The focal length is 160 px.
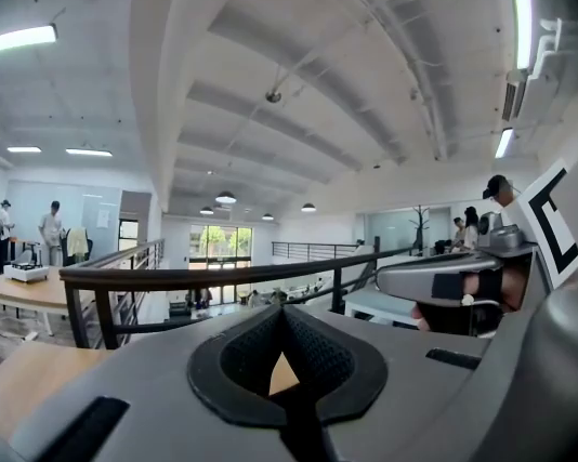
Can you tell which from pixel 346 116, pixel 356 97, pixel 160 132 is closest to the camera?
pixel 160 132

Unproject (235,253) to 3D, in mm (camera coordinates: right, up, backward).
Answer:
(-2431, -1053, -7211)

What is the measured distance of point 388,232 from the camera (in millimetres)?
5797

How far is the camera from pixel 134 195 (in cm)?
347.7

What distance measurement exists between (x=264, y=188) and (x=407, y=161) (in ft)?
18.217

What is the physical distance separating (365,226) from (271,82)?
5.892 m

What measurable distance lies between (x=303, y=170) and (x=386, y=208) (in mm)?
3181

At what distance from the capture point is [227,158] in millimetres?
4548

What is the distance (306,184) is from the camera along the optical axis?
22.951 feet

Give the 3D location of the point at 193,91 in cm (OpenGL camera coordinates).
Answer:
(-177.6, 263.0, -219.5)

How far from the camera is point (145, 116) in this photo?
37.21 inches

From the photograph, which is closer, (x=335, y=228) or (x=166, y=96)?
(x=166, y=96)

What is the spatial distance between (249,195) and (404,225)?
6.330 metres

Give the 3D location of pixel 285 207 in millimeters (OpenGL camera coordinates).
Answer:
(-174, 1140, -7758)

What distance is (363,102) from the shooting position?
2558mm

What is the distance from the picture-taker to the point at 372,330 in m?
0.066

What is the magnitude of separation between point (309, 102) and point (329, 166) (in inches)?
117.72

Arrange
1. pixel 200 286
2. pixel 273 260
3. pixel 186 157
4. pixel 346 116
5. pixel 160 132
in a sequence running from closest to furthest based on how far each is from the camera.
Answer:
1. pixel 200 286
2. pixel 160 132
3. pixel 346 116
4. pixel 186 157
5. pixel 273 260

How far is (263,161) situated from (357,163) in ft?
10.934

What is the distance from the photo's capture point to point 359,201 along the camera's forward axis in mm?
5670

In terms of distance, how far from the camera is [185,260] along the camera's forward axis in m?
6.211

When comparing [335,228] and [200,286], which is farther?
[335,228]

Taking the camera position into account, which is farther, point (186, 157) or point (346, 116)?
point (186, 157)
